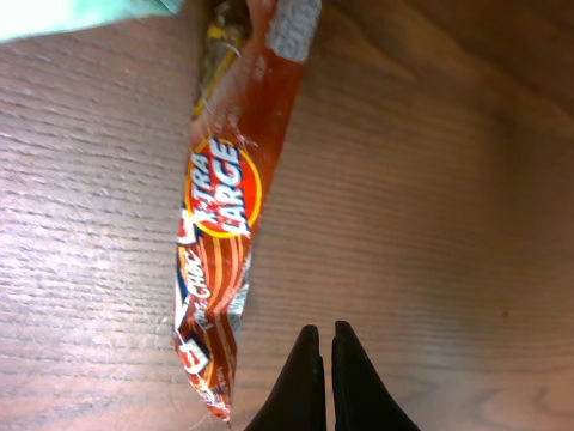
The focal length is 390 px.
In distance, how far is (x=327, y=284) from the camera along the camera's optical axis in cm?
19.7

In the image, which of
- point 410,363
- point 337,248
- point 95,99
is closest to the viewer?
point 95,99

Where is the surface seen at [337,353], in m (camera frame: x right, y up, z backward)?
(0.010, -0.028, -0.077)

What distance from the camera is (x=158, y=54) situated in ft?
0.440

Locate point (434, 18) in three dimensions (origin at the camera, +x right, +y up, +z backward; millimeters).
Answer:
(61, 81, -154)

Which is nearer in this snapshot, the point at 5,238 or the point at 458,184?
the point at 5,238

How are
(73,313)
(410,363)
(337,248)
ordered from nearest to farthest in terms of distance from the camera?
(73,313)
(337,248)
(410,363)

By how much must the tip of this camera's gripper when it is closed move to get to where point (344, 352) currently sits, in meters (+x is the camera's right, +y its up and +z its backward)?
(0.004, 0.007, 0.018)

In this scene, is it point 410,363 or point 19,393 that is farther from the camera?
point 410,363

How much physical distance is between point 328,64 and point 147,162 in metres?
0.078

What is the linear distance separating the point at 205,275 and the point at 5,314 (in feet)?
0.269

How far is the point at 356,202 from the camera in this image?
0.595 feet

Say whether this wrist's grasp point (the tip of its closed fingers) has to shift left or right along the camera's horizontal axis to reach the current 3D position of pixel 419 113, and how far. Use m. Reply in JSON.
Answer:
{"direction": "right", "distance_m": 0.052}

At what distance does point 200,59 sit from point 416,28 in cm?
8.7

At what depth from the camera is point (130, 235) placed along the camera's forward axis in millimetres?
158

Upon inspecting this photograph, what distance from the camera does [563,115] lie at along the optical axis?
0.195 m

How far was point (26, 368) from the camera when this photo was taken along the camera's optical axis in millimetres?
170

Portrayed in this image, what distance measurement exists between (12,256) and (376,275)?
158 millimetres

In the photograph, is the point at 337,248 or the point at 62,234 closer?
the point at 62,234

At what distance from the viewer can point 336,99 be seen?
0.157m

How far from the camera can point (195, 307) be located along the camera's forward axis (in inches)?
5.96

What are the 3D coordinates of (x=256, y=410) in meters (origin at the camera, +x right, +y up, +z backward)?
(-0.017, -0.110, -0.220)

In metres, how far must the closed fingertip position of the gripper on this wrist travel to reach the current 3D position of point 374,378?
0.029

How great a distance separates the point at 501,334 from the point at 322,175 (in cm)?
19.2

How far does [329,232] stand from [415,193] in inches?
1.89

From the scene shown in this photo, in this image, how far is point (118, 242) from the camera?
15.8 cm

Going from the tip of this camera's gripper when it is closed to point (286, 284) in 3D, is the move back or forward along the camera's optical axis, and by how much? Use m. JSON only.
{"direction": "forward", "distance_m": 0.095}
